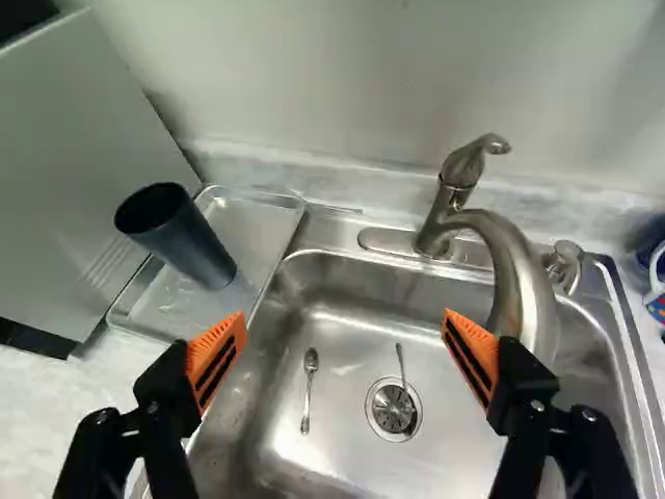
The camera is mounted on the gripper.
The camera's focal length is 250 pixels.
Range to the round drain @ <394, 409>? 508 mm
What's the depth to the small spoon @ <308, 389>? 527 mm
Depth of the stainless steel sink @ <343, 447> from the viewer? 476 mm
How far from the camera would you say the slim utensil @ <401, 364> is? 547 mm
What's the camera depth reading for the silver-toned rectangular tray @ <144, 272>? 435 mm
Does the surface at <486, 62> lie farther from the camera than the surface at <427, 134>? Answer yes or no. No
